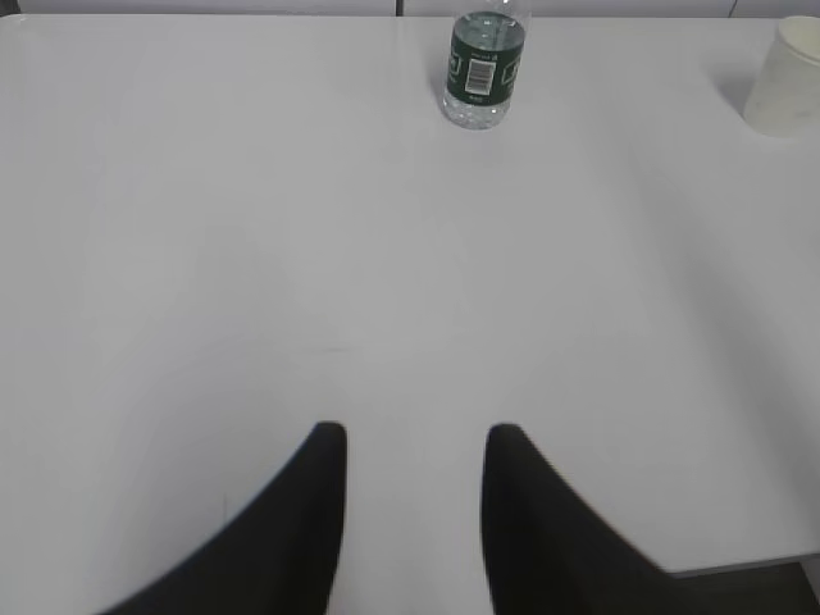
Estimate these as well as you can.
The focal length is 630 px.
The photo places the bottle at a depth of 19.6 in.
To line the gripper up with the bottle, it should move 2.2 in to the right and 3.2 in up.
